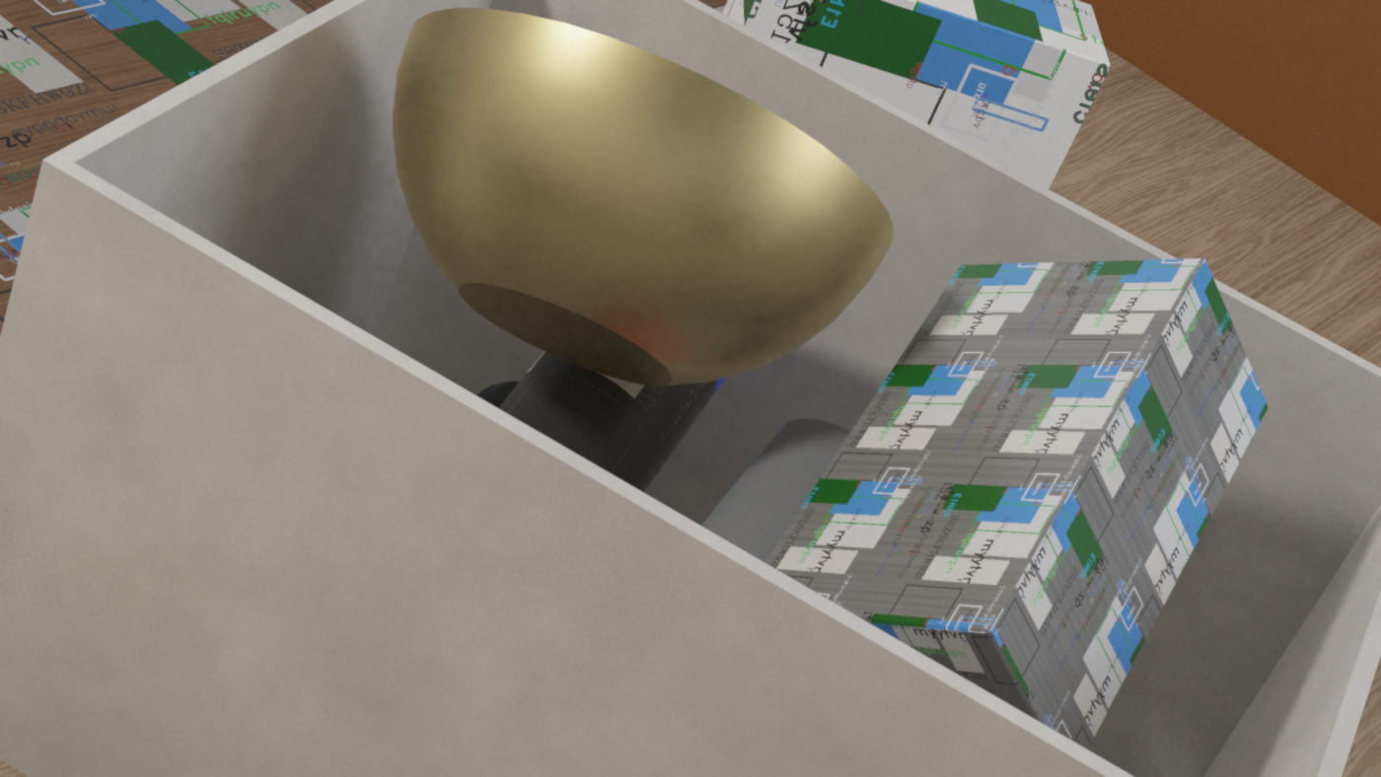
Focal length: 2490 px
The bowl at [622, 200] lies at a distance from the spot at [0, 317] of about 1433 millimeters.
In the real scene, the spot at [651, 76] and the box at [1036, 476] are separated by 169 millimeters, point to point.
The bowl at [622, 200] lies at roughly 769 millimeters from the camera.
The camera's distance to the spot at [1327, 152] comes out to 1561 millimeters.
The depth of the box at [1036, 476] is 752 millimeters.
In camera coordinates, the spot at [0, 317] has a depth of 2089 millimeters.
